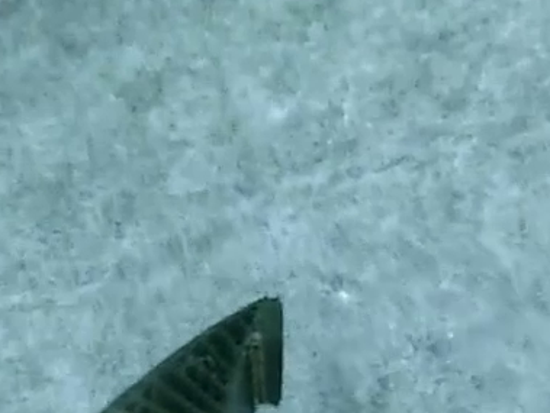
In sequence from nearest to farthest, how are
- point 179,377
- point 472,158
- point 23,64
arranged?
1. point 179,377
2. point 472,158
3. point 23,64

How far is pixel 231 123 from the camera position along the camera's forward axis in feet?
0.456

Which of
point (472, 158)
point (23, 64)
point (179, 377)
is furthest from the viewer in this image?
point (23, 64)

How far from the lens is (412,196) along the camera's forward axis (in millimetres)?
131

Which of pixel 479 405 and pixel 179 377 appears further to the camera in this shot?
pixel 479 405

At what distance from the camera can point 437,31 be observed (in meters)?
0.128

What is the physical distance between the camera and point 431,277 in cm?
13.1

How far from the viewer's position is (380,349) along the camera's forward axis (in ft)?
0.440

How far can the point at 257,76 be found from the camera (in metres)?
0.137

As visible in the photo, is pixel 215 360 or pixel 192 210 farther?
pixel 192 210

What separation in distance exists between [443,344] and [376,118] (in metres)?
0.048

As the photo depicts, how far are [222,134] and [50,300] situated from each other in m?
0.054

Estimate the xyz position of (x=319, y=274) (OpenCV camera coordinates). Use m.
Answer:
(0.009, 0.014, 0.136)

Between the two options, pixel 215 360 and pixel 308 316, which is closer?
pixel 215 360

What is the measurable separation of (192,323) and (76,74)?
0.059 m

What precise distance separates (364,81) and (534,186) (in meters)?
0.040

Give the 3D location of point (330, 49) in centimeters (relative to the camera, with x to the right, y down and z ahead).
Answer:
(1.1, -3.2, 13.3)

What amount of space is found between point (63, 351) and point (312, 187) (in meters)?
0.067

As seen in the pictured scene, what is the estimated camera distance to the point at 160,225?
0.472 ft

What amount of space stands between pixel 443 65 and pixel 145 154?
0.214 ft

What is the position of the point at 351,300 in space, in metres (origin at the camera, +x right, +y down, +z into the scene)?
(0.016, 0.020, 0.135)

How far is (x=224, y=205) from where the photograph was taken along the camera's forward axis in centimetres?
14.0

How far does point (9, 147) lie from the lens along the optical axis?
0.495 ft
